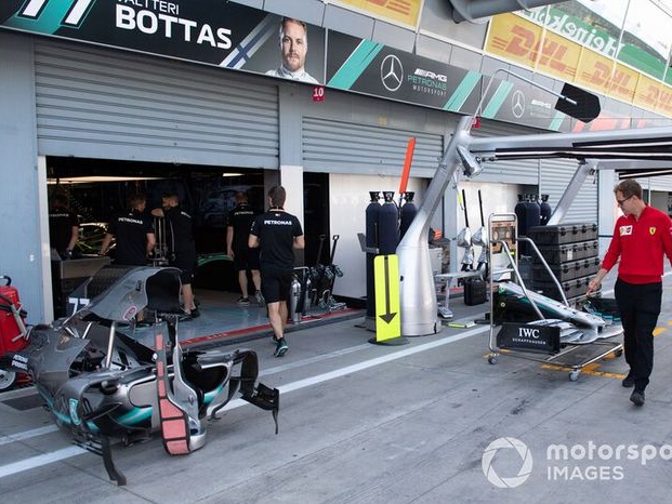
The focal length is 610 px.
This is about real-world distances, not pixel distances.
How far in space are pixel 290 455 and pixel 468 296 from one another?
708 centimetres

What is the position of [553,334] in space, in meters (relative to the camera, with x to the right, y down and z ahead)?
(2.12, 0.81, 5.93)

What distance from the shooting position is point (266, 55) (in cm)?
855

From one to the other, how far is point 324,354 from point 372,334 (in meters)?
1.33

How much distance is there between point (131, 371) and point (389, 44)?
879 cm

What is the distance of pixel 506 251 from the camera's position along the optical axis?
6868 millimetres

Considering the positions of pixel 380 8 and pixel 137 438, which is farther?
pixel 380 8

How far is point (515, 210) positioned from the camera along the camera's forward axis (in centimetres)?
1216

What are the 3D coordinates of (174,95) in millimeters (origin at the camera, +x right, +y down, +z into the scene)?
(-2182, -2116, 8190)

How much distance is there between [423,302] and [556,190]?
1073cm

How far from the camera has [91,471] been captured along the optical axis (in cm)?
409

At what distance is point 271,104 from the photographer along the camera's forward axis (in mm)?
9517

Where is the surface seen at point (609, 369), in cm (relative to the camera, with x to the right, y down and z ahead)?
(288, 124, 639)

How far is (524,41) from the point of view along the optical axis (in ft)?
47.8

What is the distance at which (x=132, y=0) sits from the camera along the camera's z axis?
686 centimetres

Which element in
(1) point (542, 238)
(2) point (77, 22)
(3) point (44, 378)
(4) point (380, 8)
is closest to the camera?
(3) point (44, 378)

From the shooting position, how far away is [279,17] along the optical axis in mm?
8612

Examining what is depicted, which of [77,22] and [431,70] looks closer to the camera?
[77,22]

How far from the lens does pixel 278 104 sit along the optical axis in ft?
31.4

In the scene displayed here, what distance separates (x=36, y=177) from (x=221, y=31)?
2967mm

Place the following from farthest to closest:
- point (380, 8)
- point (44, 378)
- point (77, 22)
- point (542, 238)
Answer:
1. point (380, 8)
2. point (542, 238)
3. point (77, 22)
4. point (44, 378)

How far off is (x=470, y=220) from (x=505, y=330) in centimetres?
836
